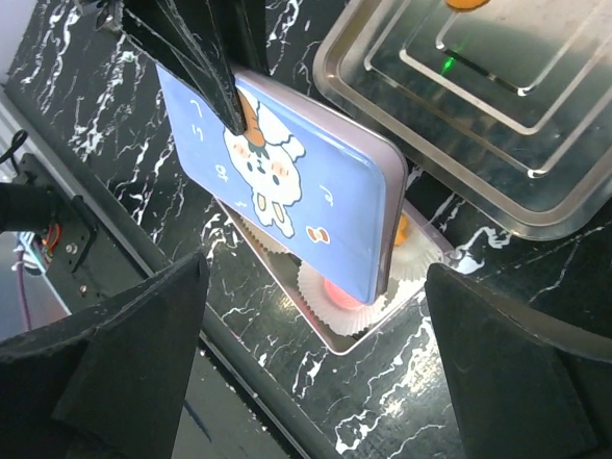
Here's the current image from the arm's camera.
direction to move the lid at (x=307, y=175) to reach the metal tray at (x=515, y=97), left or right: right
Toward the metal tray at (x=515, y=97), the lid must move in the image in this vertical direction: up.
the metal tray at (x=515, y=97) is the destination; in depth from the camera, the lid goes farther
